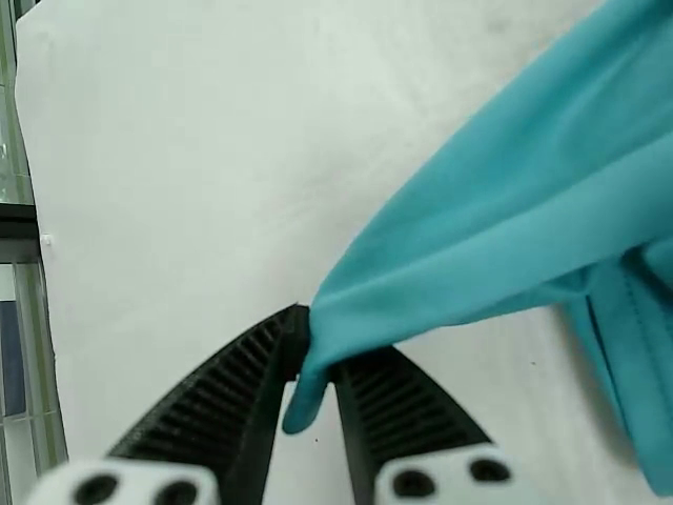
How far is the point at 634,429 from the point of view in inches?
5.33

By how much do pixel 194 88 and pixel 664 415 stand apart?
11.11 inches

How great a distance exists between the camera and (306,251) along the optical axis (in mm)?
234

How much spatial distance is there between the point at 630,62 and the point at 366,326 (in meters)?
0.107

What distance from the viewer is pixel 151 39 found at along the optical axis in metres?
0.323

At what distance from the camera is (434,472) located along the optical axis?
0.246ft

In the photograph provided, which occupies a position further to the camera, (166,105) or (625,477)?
(166,105)

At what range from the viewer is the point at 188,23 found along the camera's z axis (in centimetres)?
29.8

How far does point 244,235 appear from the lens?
26.4 cm

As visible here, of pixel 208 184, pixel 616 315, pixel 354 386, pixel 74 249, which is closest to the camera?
pixel 354 386

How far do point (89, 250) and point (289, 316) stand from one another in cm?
31.2

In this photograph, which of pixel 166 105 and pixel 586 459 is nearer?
pixel 586 459

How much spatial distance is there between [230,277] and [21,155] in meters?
0.355

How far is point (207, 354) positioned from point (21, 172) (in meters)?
0.347

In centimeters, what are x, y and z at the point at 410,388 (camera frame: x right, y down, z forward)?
(1.6, 2.9, 10.0)

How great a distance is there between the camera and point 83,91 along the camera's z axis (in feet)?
1.262

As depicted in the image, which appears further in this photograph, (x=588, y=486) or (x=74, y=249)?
(x=74, y=249)

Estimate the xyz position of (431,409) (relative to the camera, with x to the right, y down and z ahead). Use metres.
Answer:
(0.019, 0.031, 0.093)

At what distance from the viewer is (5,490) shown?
0.479 m

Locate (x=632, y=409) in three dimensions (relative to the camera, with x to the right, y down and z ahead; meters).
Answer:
(0.085, 0.045, 0.136)

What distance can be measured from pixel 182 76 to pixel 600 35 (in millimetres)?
244

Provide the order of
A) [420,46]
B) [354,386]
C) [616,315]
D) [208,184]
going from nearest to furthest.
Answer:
[354,386] → [616,315] → [420,46] → [208,184]

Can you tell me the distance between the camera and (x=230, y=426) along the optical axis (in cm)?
8.9
